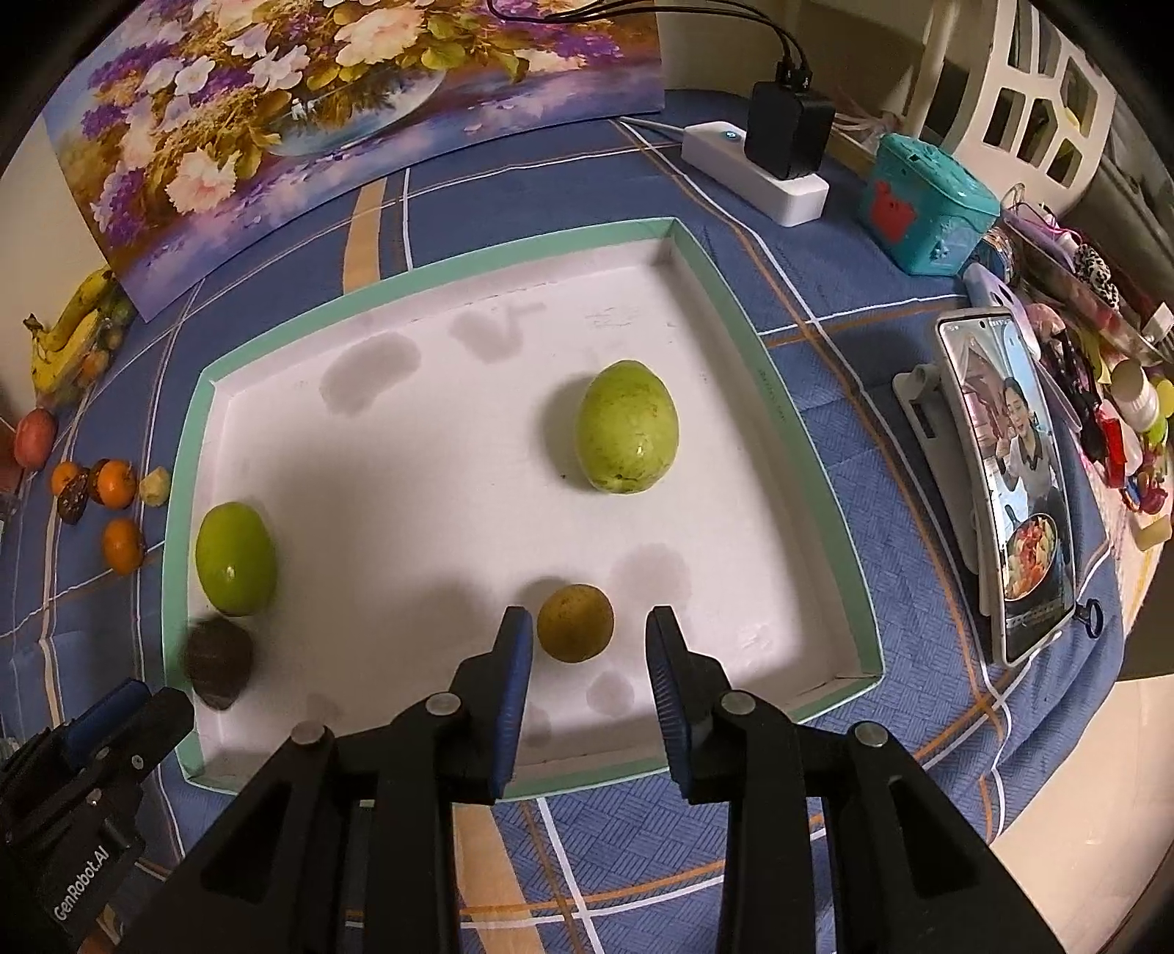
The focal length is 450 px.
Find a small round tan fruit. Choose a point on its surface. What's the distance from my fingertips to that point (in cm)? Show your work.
Where the fingertips would meet: pixel (588, 627), depth ≈ 12.9 cm
Small round tan fruit: pixel (577, 621), depth ≈ 14.0 cm
Forward = object depth − fingertip depth = 14.0 − 12.9 = 1.1 cm
Right of the fingertips ≈ -0.4 cm
Down from the fingertips ≈ 0.1 cm
Distance = √(forward² + right² + down²) = √(1.1² + (-0.4)² + 0.1²) = 1.2 cm
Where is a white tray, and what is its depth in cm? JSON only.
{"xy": [397, 428], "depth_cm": 19.5}
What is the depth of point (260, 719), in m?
0.150
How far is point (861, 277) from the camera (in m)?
0.215
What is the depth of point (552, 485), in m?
0.180
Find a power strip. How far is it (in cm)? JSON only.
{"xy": [715, 147], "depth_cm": 23.8}
